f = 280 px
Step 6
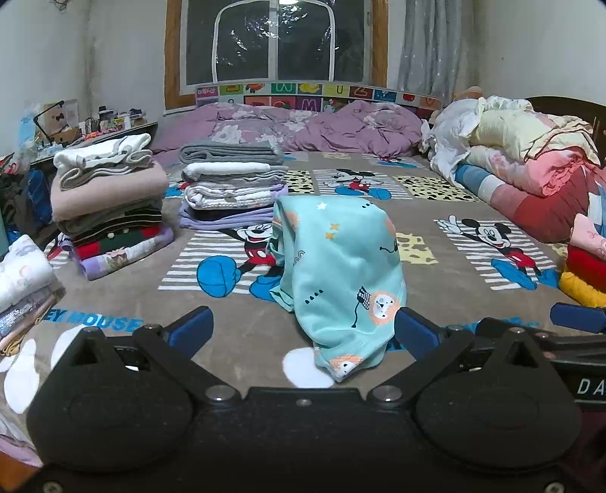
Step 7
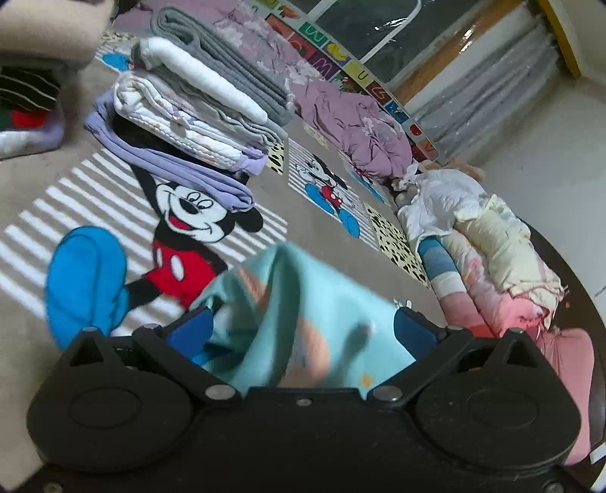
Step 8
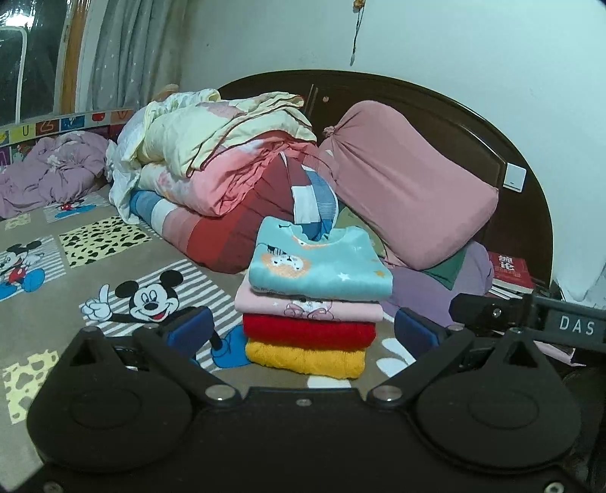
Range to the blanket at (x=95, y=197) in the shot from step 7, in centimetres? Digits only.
23.6
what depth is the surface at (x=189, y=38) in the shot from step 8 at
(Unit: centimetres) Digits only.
140.0
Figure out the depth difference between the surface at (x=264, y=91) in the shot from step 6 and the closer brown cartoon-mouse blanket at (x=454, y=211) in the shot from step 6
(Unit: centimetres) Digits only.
87.2
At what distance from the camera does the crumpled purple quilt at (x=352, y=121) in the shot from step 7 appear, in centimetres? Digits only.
134.6
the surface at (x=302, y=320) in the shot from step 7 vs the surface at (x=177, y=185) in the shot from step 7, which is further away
surface at (x=177, y=185) in the shot from step 7
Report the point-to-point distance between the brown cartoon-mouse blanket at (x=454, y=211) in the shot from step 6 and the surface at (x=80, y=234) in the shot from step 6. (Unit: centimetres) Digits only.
97.2
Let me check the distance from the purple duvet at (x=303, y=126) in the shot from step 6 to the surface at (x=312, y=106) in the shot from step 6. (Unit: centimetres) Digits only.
33.1
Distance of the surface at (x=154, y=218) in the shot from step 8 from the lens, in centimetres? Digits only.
75.2
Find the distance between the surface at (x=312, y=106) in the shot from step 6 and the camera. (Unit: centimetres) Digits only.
172.7
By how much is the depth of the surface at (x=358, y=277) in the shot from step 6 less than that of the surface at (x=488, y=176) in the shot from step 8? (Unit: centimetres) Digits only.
33.2
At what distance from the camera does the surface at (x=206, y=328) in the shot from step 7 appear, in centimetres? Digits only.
12.7
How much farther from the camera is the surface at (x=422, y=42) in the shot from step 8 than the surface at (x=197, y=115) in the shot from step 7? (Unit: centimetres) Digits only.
43.8
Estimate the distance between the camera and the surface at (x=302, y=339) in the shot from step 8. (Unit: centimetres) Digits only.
38.8
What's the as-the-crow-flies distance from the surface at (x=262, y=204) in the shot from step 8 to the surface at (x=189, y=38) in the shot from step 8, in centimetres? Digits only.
163.1
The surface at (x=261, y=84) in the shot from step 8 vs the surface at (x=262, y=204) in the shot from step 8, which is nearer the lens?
surface at (x=262, y=204) in the shot from step 8
